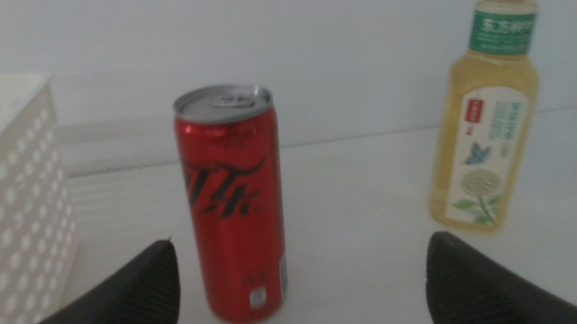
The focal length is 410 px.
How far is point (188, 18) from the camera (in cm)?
40.7
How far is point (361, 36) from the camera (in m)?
0.45
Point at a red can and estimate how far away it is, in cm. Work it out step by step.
Position in the image: (233, 202)
Opposite edges: (189, 207), (281, 200)
Size in the image = sqrt((281 - 189)^2 + (207 - 200)^2) = 92 px
Physical size: about 5.2 cm
Distance from the camera = focal length * physical size / size in the image = 410 * 5.2 / 92 = 23.2 cm
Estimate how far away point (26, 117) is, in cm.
24.9
